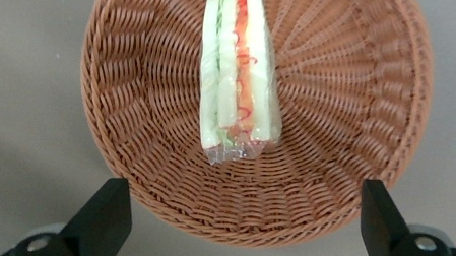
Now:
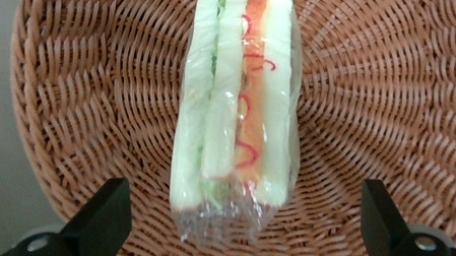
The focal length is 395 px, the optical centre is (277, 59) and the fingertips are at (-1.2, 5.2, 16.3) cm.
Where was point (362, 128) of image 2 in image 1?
[327, 102]
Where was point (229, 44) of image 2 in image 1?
[226, 50]
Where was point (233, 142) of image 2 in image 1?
[235, 106]
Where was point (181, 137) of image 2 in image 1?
[203, 108]
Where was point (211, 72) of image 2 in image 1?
[217, 68]
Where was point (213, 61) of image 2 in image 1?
[218, 61]
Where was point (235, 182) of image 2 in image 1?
[239, 129]
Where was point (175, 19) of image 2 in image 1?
[187, 40]
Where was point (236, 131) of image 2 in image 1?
[236, 100]
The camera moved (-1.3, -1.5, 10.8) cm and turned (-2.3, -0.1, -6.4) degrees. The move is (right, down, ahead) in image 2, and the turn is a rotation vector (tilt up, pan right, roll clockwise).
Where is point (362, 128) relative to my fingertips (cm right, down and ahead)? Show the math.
Same point in image 1: (327, 102)
Lens distortion: small
Without the rotation = (327, 102) rotated by (2.3, 0.1, 6.4) degrees = (323, 91)
Shift in x = 323 − 362 = -39 px
Pixels from centre = 323 − 277 = 46 px
Depth = (focal length × move right − pixels from centre × move ahead) ÷ shift = (395 × (-1.3) − 46 × 10.8) ÷ (-39) = (-513.5 − 496.8) ÷ (-39) = -1010.3 ÷ (-39) = 25.9 cm
Right of the camera = (x − centre x) × depth ÷ focal length = (362 − 277) × 25.9 ÷ 395 = 5.6 cm
Down from the camera = (y − centre y) × depth ÷ focal length = (128 − 59) × 25.9 ÷ 395 = 4.5 cm
Offset = (right, down, depth) − fingertips = (5.6, 4.5, 25.9) − (-1.2, 5.2, 16.3) = (6.8, -0.7, 9.6) cm
Would closing now pinch that exact spot? no
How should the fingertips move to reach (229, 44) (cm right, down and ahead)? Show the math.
Same point in image 1: (226, 50)
Lens distortion: small
Without the rotation = (226, 50) rotated by (2.3, 0.1, 6.4) degrees = (229, 29)
Shift in y = 29 − 44 = -15 px
Pixels from centre = 29 − 59 = -30 px
Depth = (focal length × move down − pixels from centre × move ahead) ÷ shift = (395 × (-1.5) − (-30) × 10.8) ÷ (-15) = (-592.5 − (-324)) ÷ (-15) = -268.5 ÷ (-15) = 17.9 cm
Right of the camera = (x − centre x) × depth ÷ focal length = (229 − 277) × 17.9 ÷ 395 = -2.2 cm
Down from the camera = (y − centre y) × depth ÷ focal length = (44 − 59) × 17.9 ÷ 395 = -0.7 cm
Offset = (right, down, depth) − fingertips = (-2.2, -0.7, 17.9) − (-1.2, 5.2, 16.3) = (-1.0, -5.9, 1.6) cm
Would closing now pinch that exact spot? no
